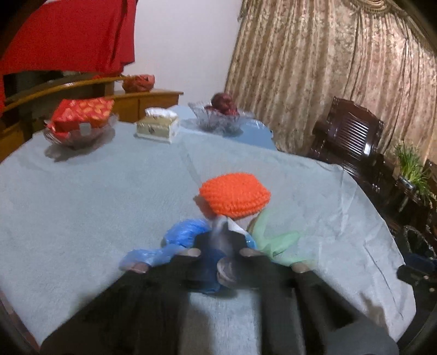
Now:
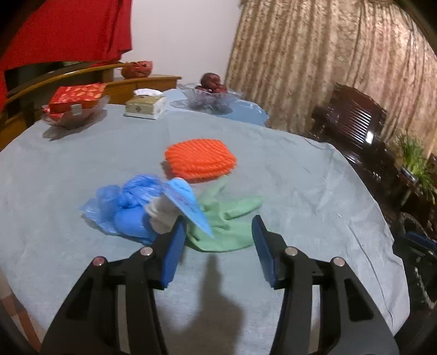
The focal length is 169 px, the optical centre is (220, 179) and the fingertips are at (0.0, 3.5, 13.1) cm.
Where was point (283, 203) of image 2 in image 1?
[313, 233]
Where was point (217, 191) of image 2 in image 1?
[264, 230]
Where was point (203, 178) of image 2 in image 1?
[243, 215]
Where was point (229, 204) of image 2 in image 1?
[277, 242]
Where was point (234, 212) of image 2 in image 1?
[280, 249]
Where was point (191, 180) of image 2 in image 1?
[232, 218]
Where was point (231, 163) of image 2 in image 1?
[267, 199]
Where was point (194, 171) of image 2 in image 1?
[235, 210]
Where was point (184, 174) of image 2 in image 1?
[227, 214]
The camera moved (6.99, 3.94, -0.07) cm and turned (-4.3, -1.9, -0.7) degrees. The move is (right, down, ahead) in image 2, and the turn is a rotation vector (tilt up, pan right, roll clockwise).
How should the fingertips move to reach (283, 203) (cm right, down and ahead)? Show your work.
In image 1: (313, 233)
Lens distortion: too large to triangulate
Depth by eye ≈ 25.4 cm
Right of the camera ≈ 10.2 cm
Down from the camera ≈ 3.8 cm
From the fingertips = (right, down, depth) − fingertips = (10.2, 3.8, 25.4) − (0.0, 3.5, 13.1) = (10.2, 0.3, 12.3) cm
If I closed now, would that point be between the fingertips? no
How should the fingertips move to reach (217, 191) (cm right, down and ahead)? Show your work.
In image 1: (264, 230)
Lens distortion: small
Without the rotation = (264, 230) rotated by (4.3, 1.9, 0.7) degrees = (269, 217)
Shift in x = 269 − 217 = 52 px
Pixels from centre = 269 − 220 = 49 px
Depth = (focal length × move right − pixels from centre × move ahead) / shift = (169 × 6.99 − 49 × (-0.07)) / 52 = (1181.31 − (-3.43)) / 52 = 1184.74 / 52 = 22.8 cm
Right of the camera = (x − centre x) × depth / focal length = (217 − 220) × 22.8 / 169 = -0.4 cm
Down from the camera = (y − centre y) × depth / focal length = (191 − 179) × 22.8 / 169 = 1.6 cm
From the fingertips = (right, down, depth) − fingertips = (-0.4, 1.6, 22.8) − (0.0, 3.5, 13.1) = (-0.4, -1.9, 9.7) cm
If I closed now, would that point be between the fingertips? no
